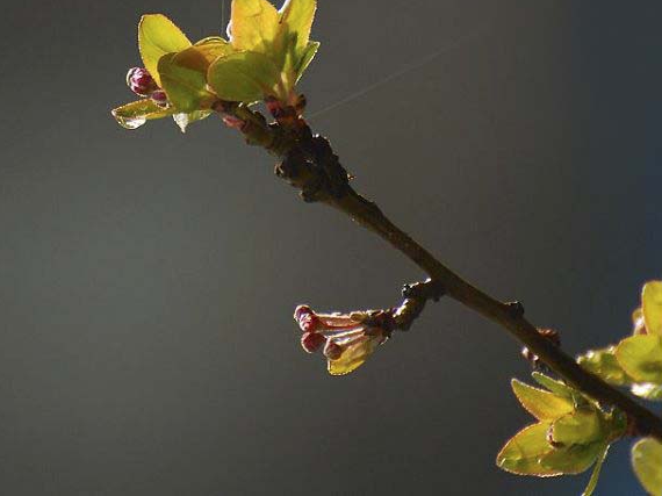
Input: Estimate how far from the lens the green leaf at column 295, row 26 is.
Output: ~280 millimetres.
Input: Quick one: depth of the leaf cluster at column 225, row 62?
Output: ~271 millimetres.
